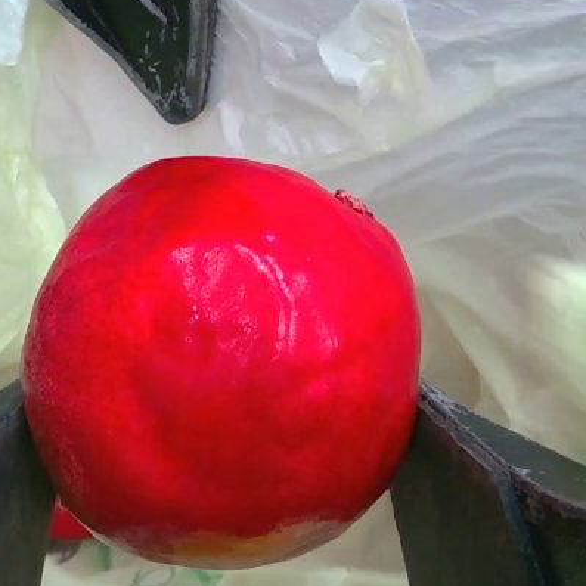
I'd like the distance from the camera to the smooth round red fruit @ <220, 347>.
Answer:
~3.7 inches
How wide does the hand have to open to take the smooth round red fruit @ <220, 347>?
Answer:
~2.6 inches
